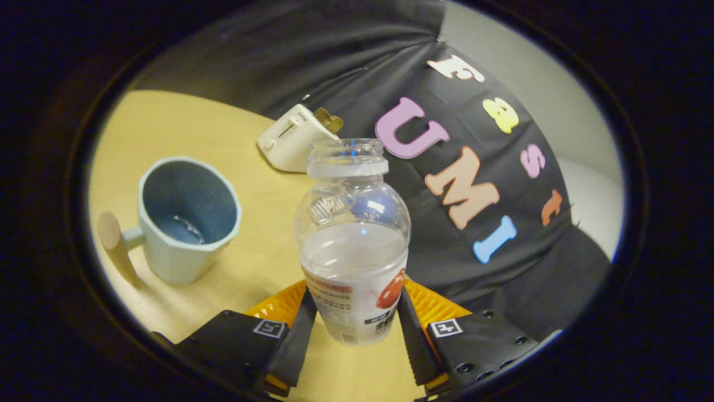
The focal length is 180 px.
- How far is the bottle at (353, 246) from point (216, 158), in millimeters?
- 323 millimeters
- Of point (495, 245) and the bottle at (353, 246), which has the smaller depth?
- the bottle at (353, 246)
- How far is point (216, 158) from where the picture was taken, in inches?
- 9.4 inches
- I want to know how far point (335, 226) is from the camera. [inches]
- 3.3 inches
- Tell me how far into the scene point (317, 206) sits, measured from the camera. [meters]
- 0.086 meters
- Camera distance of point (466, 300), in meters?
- 0.767 meters
